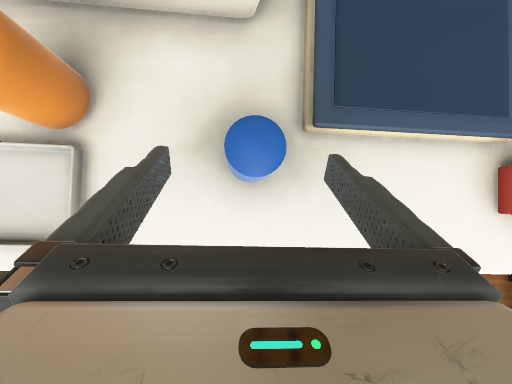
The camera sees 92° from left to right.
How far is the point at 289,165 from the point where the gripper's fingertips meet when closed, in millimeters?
57

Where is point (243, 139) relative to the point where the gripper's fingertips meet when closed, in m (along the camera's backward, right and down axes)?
(0.024, -0.004, -0.015)

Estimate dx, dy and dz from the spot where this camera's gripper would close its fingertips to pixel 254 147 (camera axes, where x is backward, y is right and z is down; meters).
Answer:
(0.023, 0.004, -0.009)

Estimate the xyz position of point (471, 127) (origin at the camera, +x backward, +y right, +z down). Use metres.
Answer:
(-0.238, 0.206, -0.062)

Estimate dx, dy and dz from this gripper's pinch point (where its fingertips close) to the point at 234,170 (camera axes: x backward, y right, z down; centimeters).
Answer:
(0.9, -1.2, 0.6)

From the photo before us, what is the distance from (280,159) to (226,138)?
0.04m

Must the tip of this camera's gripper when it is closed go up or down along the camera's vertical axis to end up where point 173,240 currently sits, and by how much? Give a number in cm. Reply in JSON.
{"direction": "down", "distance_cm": 6.9}

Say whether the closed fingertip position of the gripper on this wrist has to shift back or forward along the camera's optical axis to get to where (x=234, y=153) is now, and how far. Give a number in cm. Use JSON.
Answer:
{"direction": "back", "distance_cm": 2.2}

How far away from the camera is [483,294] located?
6.9 cm

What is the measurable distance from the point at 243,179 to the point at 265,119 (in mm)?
59

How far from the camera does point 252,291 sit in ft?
0.21

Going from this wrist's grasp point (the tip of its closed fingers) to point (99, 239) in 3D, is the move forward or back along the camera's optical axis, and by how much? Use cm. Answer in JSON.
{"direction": "back", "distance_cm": 10.7}

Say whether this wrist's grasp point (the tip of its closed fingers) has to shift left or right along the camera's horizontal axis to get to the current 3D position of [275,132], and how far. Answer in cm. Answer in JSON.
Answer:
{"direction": "right", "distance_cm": 2.0}

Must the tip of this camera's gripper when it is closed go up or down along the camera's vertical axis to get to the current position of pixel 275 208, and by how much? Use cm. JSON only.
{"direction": "down", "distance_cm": 4.0}

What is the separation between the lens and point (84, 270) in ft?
0.22

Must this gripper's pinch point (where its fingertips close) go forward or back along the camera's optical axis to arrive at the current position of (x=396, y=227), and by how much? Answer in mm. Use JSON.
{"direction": "back", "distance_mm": 90}

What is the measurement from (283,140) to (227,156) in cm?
4.5

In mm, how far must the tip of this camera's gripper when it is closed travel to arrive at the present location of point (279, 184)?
52

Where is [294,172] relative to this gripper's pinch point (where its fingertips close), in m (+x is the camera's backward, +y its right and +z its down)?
(-0.042, 0.043, 0.004)

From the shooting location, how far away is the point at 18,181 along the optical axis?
0.735 feet
